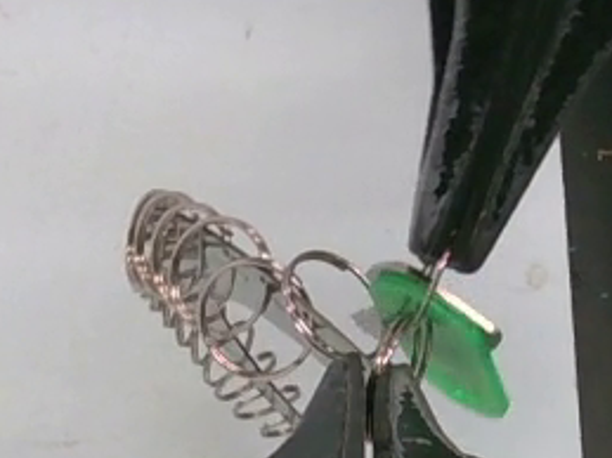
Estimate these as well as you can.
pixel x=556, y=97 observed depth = 123 mm
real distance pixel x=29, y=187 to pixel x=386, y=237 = 180 mm
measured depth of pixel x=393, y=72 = 490 mm
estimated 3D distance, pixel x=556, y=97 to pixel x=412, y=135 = 348 mm
